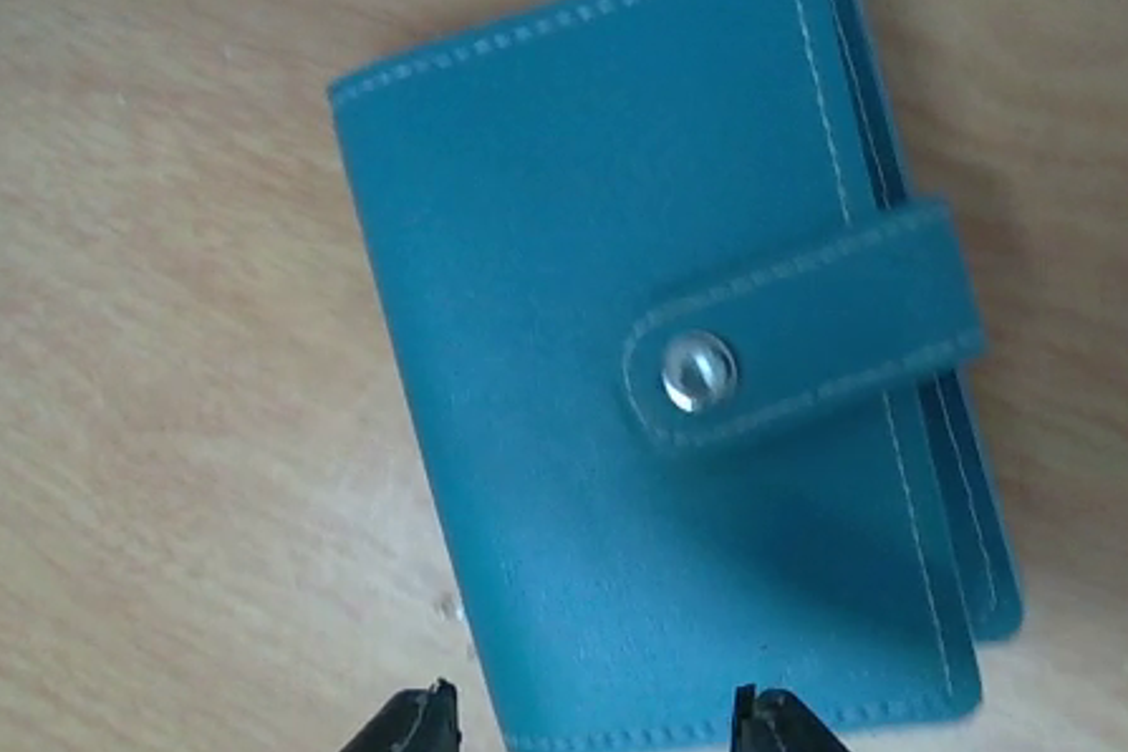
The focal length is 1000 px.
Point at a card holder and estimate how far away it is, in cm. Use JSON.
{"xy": [682, 316], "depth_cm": 12.6}
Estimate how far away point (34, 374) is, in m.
0.190
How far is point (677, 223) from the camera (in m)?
0.129
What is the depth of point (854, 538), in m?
0.126
